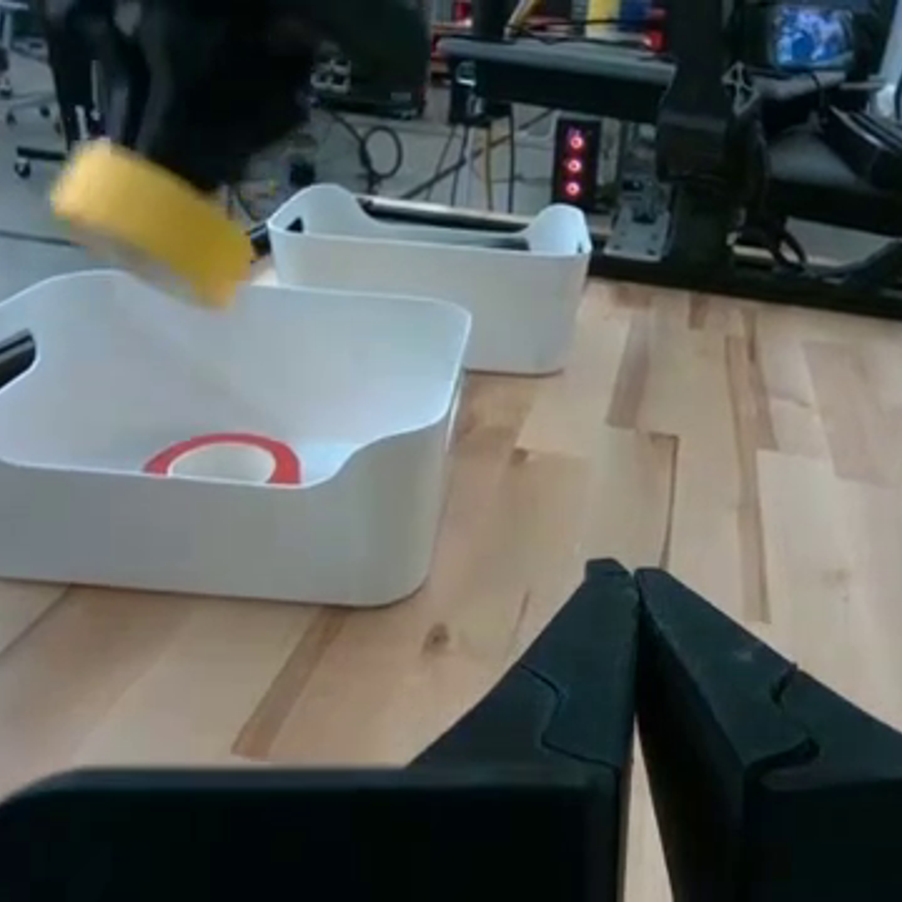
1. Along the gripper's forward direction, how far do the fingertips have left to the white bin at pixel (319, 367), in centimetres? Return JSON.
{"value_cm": 27.3}
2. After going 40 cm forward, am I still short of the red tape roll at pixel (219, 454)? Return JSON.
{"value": false}
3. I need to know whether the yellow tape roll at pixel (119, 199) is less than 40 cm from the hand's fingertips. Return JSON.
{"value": true}
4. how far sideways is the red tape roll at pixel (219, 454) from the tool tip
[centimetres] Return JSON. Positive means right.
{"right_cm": -16.5}
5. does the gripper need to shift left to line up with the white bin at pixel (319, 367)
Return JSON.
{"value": true}
